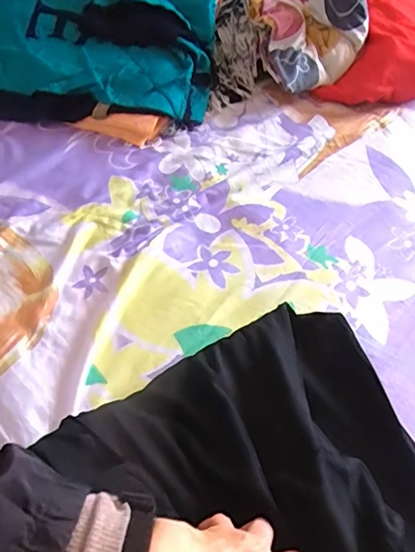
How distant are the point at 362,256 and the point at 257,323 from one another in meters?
0.165

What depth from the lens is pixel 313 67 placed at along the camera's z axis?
73.2 centimetres

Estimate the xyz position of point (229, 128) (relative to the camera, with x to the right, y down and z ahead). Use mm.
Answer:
(32, -214, 715)

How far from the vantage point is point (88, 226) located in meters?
0.592

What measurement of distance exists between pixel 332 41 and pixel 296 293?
431 mm

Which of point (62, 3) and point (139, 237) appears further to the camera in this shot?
point (62, 3)

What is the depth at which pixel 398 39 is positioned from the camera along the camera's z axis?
729 millimetres

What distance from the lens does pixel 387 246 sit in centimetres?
59.1

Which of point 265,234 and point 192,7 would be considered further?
point 192,7

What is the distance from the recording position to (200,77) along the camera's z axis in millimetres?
714

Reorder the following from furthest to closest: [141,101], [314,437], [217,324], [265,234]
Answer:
[141,101] > [265,234] > [217,324] > [314,437]

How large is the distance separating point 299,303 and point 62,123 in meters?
0.418

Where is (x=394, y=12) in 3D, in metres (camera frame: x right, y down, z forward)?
(0.290, -0.407, 0.757)

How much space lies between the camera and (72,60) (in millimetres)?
690

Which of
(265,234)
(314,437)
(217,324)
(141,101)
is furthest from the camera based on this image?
(141,101)

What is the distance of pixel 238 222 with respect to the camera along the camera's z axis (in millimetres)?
613

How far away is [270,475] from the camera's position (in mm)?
402

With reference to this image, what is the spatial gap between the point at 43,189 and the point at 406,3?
635 mm

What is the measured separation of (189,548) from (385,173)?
0.531 meters

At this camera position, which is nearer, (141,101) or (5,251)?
(5,251)

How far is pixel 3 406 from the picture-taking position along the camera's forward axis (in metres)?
0.459

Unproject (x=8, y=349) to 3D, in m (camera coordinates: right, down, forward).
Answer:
(-0.192, 0.070, 0.492)

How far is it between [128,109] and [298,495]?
520mm
